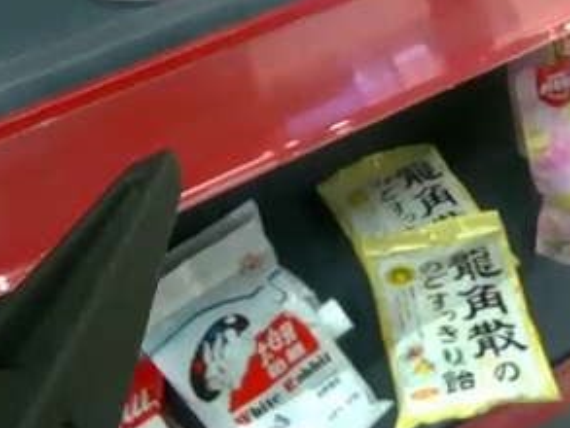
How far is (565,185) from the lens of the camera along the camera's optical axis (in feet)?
1.640

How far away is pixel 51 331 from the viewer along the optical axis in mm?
91

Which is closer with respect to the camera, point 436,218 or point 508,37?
point 508,37

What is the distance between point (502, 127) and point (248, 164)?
56.5 centimetres

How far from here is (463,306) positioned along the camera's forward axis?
0.534 metres

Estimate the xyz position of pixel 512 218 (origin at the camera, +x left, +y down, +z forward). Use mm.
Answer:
(-222, 6, 605)

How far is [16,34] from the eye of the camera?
0.187 m

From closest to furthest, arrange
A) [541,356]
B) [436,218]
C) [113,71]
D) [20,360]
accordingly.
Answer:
[20,360] → [113,71] → [541,356] → [436,218]

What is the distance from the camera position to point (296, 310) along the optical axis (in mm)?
542

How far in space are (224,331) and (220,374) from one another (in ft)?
0.115

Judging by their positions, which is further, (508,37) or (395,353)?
(395,353)

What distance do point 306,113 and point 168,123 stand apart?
0.122ft

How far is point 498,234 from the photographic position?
57.5 cm

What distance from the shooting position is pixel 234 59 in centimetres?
17.4

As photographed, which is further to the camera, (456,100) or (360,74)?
(456,100)

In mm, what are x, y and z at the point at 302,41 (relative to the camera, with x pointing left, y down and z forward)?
(-5, -47, 178)

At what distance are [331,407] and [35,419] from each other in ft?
1.484

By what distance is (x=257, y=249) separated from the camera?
580 millimetres

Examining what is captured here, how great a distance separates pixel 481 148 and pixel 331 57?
20.62 inches

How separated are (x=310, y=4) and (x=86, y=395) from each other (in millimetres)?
120

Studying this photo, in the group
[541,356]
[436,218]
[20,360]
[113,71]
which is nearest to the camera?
[20,360]

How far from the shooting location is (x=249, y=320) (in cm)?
54.3

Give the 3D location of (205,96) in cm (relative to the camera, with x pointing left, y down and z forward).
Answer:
(2.0, -3.1, 17.4)
